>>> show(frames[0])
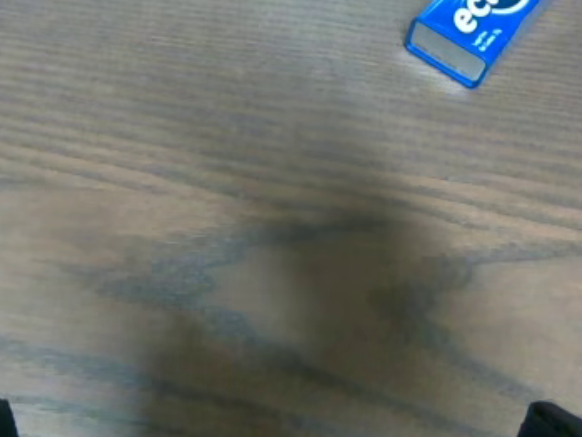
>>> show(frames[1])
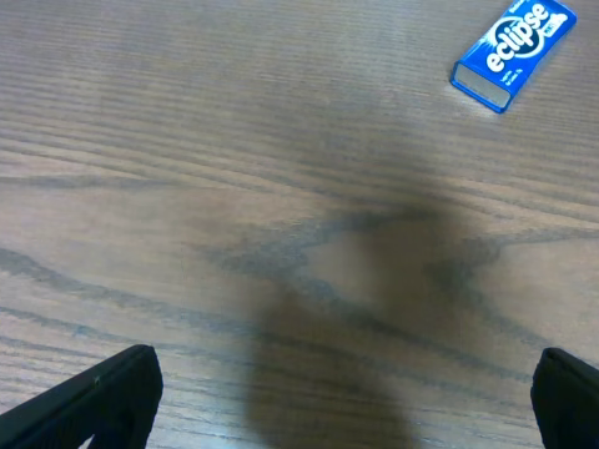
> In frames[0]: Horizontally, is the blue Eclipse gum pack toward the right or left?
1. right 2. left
1. right
